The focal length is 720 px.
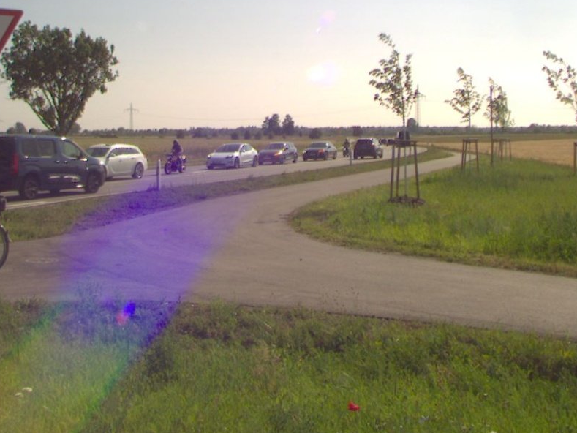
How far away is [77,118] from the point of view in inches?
1999

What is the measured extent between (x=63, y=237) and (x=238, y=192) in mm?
12274

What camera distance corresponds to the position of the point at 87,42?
152 ft

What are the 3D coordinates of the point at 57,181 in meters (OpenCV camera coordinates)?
(-6.83, -1.00, 20.68)

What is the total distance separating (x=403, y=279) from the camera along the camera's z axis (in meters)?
9.82

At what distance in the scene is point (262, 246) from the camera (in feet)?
40.6

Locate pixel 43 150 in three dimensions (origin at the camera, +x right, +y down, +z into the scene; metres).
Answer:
(-7.10, -1.82, 20.12)

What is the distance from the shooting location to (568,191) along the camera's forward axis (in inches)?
1086

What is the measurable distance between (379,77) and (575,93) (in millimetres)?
19189

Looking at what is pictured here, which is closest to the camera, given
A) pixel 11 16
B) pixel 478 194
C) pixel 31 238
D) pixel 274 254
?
pixel 11 16

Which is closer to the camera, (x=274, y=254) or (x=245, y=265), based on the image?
(x=245, y=265)

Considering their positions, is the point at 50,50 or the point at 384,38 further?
the point at 50,50

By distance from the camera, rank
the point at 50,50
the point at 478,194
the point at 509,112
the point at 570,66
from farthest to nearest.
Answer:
the point at 509,112 → the point at 50,50 → the point at 570,66 → the point at 478,194

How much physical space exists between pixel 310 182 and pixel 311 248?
17.6 meters

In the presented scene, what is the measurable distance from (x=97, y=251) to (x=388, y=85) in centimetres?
1241

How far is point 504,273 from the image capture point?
10627 mm

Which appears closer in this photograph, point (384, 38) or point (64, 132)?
point (384, 38)

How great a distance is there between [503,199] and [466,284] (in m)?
15.7

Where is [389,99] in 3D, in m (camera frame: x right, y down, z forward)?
(3.02, -3.43, 21.88)

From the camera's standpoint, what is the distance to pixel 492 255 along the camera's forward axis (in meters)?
12.2

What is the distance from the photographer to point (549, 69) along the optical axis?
37.5m

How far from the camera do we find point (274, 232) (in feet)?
47.8

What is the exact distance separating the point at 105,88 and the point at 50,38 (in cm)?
482
